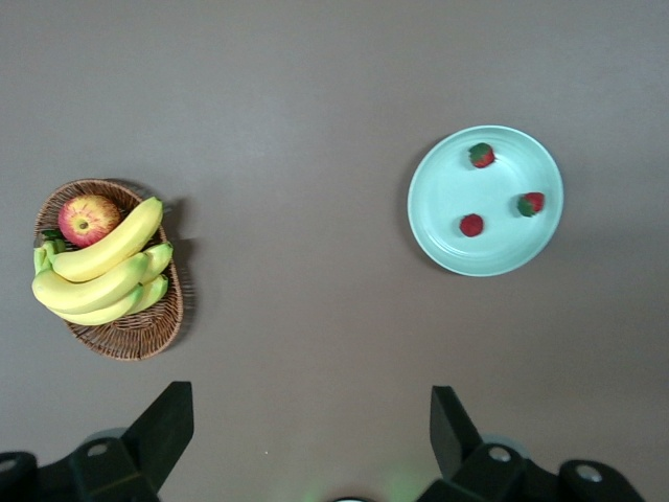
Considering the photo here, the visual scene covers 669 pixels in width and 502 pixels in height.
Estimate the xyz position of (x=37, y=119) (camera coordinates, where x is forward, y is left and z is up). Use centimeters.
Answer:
(58.3, 43.7, 19.7)

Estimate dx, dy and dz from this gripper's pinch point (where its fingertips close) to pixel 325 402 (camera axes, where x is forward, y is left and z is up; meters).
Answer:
(0.483, 0.009, -0.172)

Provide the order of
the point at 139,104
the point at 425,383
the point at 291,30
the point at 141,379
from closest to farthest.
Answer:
1. the point at 291,30
2. the point at 139,104
3. the point at 425,383
4. the point at 141,379

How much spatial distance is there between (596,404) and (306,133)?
1.926ft

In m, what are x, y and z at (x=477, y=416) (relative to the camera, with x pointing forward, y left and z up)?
(0.629, -0.218, -0.252)

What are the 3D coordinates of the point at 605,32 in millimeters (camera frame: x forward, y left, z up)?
(497, -332, 275)

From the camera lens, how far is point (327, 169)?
22.22 inches

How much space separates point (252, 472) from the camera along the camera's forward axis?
690 millimetres

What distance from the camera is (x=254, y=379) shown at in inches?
25.55

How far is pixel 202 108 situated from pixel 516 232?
0.468m

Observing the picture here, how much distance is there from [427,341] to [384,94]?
358 mm

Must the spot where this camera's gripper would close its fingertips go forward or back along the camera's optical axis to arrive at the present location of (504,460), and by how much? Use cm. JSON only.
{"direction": "back", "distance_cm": 6.3}

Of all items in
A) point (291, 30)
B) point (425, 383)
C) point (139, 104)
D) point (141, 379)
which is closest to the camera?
point (291, 30)

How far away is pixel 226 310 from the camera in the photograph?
0.626 metres

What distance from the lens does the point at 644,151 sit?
52.3 cm

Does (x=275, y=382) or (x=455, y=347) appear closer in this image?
(x=455, y=347)

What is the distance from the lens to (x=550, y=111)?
52.3 centimetres

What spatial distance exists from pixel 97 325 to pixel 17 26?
0.437m

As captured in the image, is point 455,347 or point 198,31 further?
point 455,347

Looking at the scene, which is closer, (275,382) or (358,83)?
(358,83)

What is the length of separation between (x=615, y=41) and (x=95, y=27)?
0.677 meters

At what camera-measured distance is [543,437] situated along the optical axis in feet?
2.057

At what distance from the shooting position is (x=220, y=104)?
556mm

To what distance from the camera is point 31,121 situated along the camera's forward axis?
0.584m

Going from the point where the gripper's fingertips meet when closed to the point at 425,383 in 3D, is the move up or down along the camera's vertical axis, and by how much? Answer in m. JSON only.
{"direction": "down", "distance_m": 0.135}

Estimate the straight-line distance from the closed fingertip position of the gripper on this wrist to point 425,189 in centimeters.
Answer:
43.5

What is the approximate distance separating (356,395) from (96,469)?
0.574 metres
